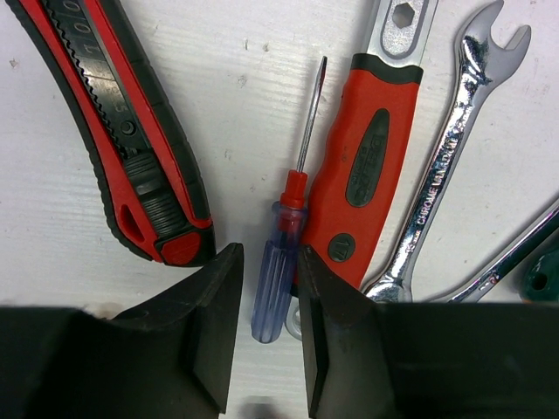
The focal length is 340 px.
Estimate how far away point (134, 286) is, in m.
0.158
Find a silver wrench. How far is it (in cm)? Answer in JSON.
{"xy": [445, 166], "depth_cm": 15.7}
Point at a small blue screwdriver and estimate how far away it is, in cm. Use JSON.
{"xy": [278, 262], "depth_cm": 15.1}
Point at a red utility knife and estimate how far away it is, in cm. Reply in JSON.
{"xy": [122, 130], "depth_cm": 12.7}
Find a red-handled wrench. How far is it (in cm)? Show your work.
Pixel: (362, 166)
Opposite edges: (334, 124), (406, 147)
Size in pixels = sqrt((406 - 334)^2 + (147 - 124)^2) = 76 px
Real size: about 3.2 cm
Distance from the camera = focal length * real size / size in pixels = 340 * 3.2 / 76 = 14.3 cm
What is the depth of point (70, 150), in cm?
13.8
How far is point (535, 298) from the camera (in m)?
0.166
